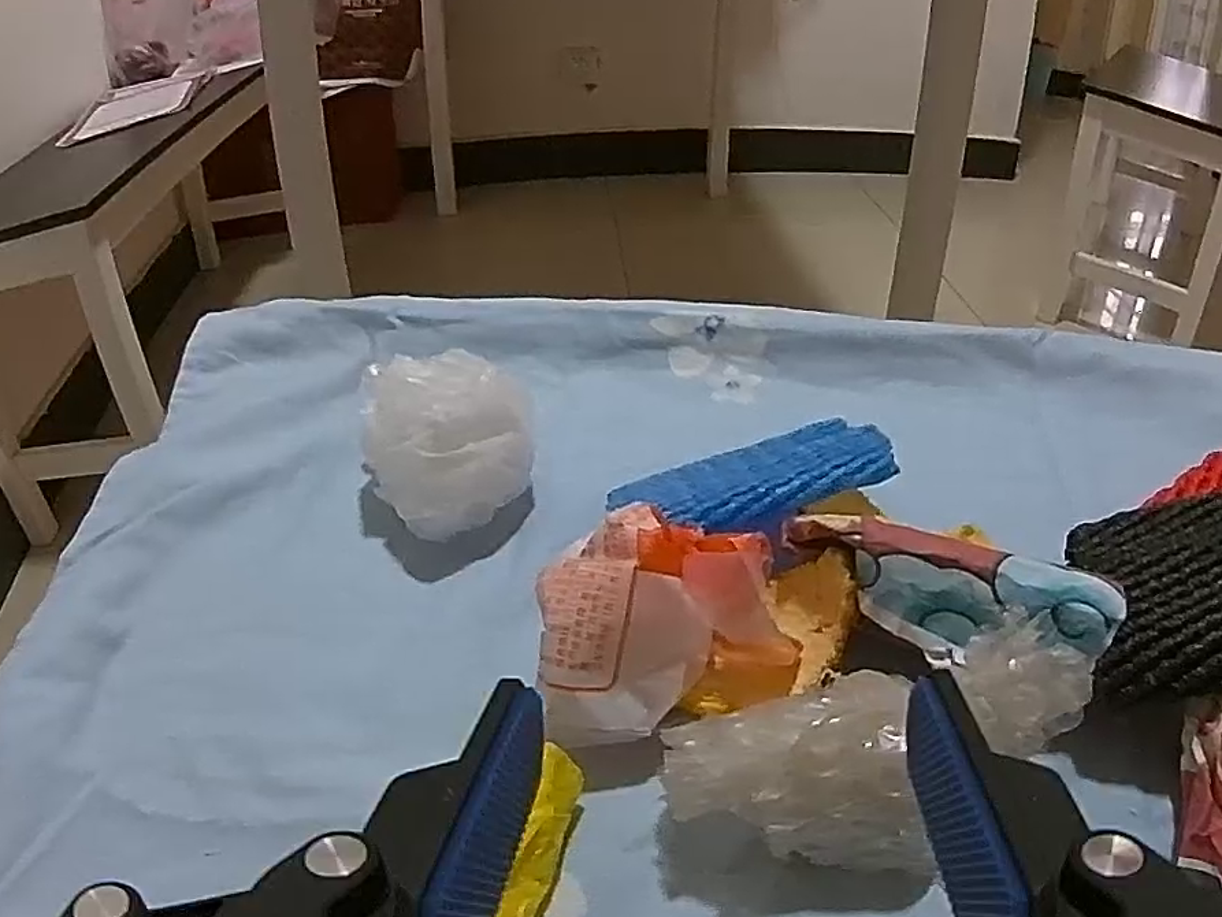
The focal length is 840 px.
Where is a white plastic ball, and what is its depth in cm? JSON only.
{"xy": [449, 445], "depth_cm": 26.2}
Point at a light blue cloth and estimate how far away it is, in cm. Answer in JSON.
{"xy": [203, 671], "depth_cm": 22.5}
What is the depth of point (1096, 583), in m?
0.212
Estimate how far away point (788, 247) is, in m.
1.618
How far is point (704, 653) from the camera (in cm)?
21.0
